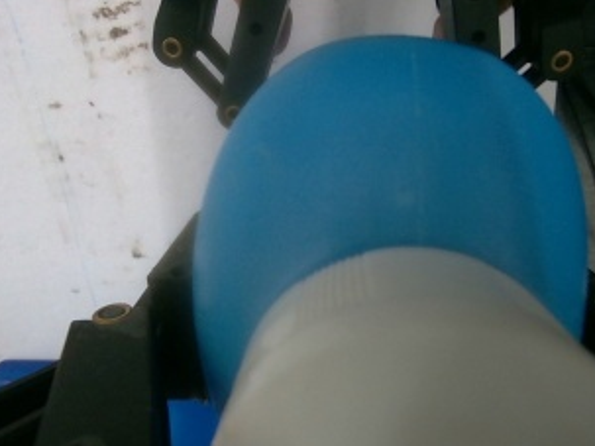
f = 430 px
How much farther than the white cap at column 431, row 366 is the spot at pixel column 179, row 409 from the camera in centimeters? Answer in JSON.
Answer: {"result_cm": 21.0}
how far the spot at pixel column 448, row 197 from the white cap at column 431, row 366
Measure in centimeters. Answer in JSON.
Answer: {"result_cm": 3.3}
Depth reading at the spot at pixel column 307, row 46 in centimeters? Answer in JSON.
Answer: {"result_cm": 23.3}
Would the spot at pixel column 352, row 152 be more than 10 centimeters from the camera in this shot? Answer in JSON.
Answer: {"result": false}
